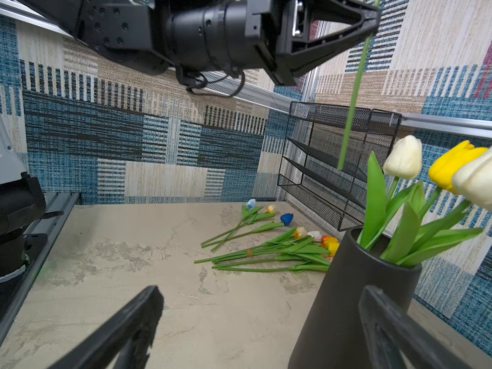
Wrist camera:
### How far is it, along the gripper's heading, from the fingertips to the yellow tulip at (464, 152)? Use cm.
10.8

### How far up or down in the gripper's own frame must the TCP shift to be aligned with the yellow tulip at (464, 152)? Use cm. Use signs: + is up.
2.7

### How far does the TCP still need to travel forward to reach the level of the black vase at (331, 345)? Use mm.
58

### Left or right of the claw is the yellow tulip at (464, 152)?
right

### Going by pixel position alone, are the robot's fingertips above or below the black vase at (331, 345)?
Above.

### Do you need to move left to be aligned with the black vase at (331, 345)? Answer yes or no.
No.

